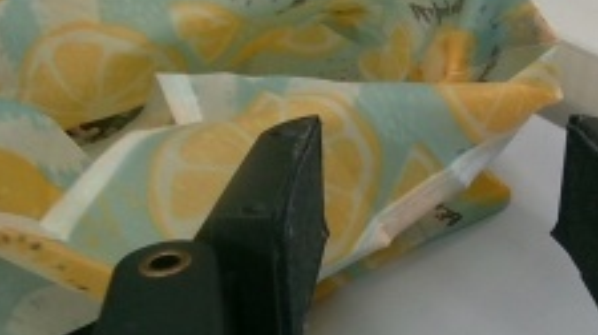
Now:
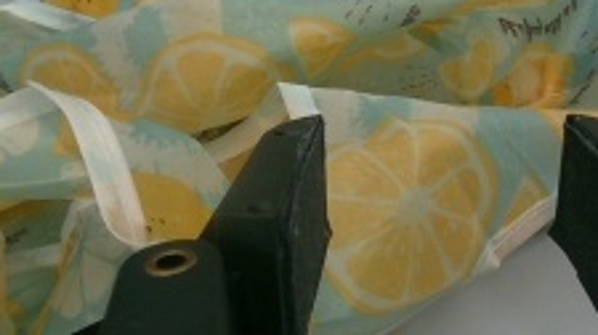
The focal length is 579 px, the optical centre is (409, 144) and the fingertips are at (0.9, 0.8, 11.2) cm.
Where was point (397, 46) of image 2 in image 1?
[311, 38]
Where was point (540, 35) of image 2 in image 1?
[448, 17]
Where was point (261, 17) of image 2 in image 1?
[140, 2]
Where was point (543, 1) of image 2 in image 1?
out of view
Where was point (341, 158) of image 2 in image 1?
[203, 130]
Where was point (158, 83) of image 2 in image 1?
[35, 78]
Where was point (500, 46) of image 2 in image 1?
[415, 33]
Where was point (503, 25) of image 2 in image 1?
[415, 11]
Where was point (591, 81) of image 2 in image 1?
[496, 58]
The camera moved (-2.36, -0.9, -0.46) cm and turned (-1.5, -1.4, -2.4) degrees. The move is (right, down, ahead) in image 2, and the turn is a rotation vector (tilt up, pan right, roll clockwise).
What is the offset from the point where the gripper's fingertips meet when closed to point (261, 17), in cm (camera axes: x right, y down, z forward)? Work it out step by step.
Match in image 1: (140, 2)
Lens distortion: small
With the camera's turn undone = (140, 2) rotated by (1.5, 1.4, 2.4) degrees = (162, -23)
Disparity in x = 162 − 261 = -99 px
Pixels from centre = 162 − 409 = -247 px
Depth = (focal length × move right − pixels from centre × move ahead) ÷ disparity = (579 × (-2.36) − (-247) × (-0.46)) ÷ (-99) = (-1366.44 − 113.62) ÷ (-99) = -1480.06 ÷ (-99) = 15.0 cm
Right of the camera = (x − centre x) × depth ÷ focal length = (261 − 409) × 15.0 ÷ 579 = -3.8 cm
Down from the camera = (y − centre y) × depth ÷ focal length = (17 − 144) × 15.0 ÷ 579 = -3.3 cm
Offset = (right, down, depth) − fingertips = (-3.8, -3.3, 15.0) − (0.9, 0.8, 11.2) = (-4.7, -4.1, 3.8) cm
Would the fingertips close on that exact spot? no
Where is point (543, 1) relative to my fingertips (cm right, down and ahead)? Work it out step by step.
Match in image 1: out of view, so can't triangulate
Depth ≈ 16.8 cm
Right of the camera = (x − centre x) × depth ÷ focal length = (543 − 409) × 16.8 ÷ 579 = 3.9 cm
Down from the camera = (y − centre y) × depth ÷ focal length = (1 − 144) × 16.8 ÷ 579 = -4.1 cm
Offset = (right, down, depth) − fingertips = (3.9, -4.1, 16.8) − (0.9, 0.8, 11.2) = (3.0, -4.9, 5.6) cm
Would the fingertips close on that exact spot? no
